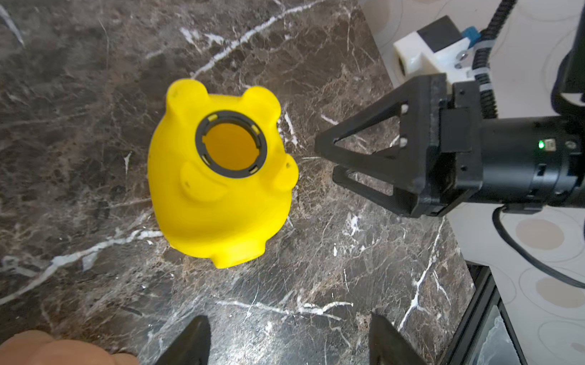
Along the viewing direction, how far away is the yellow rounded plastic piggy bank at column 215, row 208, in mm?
142
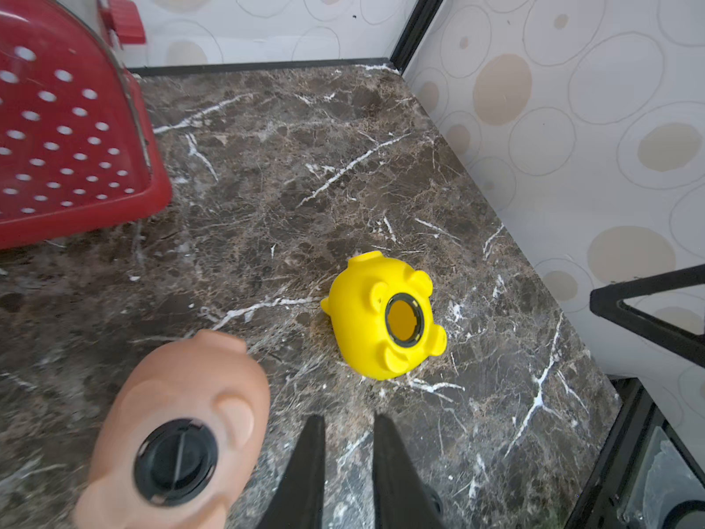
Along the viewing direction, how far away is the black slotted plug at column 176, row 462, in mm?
172
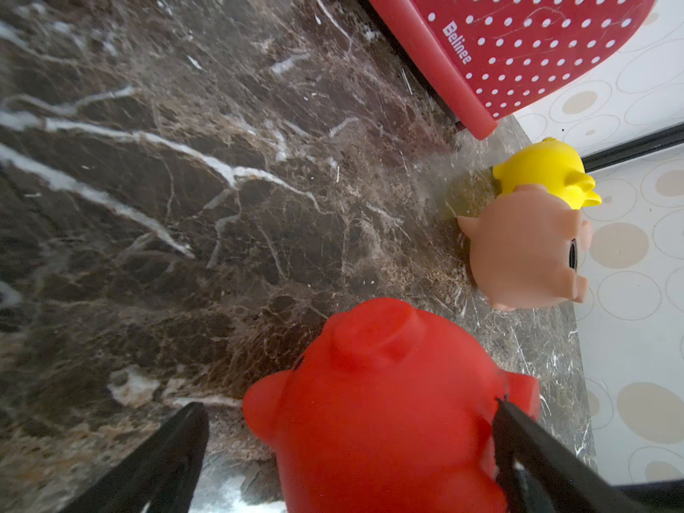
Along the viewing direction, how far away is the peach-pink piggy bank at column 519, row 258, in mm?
267
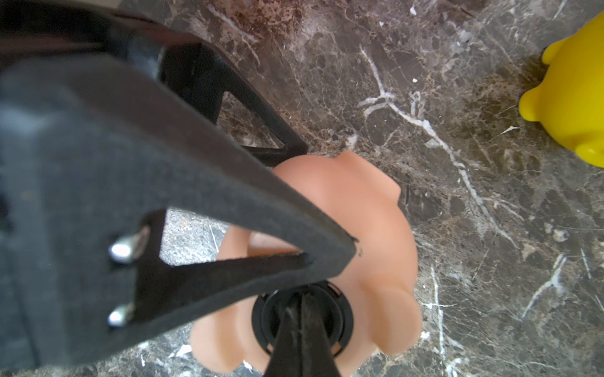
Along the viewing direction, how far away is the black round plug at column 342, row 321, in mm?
86
